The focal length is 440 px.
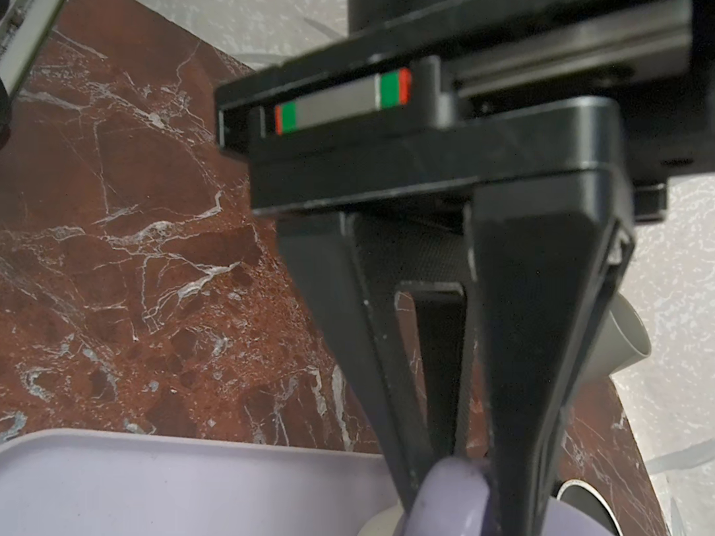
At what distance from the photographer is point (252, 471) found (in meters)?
0.27

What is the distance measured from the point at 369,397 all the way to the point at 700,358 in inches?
26.32

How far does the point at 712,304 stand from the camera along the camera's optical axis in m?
0.56

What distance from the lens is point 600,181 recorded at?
0.06m

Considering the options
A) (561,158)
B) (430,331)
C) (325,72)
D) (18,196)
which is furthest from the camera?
(18,196)

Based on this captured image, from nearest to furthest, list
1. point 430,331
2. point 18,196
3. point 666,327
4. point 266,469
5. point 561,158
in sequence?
point 561,158 → point 430,331 → point 266,469 → point 18,196 → point 666,327

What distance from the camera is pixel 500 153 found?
66 mm

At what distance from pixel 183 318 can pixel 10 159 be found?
129 mm

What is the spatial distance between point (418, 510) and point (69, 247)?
283 mm

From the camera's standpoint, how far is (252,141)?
0.319 ft

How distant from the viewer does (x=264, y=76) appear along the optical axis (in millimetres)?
96

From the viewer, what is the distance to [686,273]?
0.60 m

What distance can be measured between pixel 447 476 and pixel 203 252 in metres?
0.29

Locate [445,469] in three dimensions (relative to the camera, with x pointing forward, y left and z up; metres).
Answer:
(0.090, -0.019, -0.040)

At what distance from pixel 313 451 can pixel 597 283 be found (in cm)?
25.4

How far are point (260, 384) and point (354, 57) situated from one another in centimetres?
25.9

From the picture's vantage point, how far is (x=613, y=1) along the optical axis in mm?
60

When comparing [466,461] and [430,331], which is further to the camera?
[430,331]

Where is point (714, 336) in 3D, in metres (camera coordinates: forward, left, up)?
(0.544, -0.495, -0.088)

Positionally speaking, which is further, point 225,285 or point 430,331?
point 225,285

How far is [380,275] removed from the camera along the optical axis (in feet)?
0.30

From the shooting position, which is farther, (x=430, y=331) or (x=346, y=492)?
(x=346, y=492)

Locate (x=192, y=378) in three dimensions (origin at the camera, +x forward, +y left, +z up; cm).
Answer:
(28.7, 9.9, -6.6)
